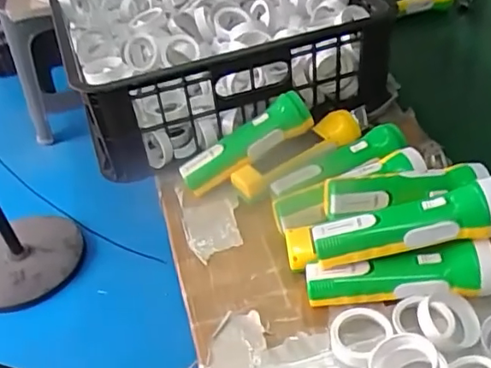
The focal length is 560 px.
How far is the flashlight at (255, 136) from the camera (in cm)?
64.6
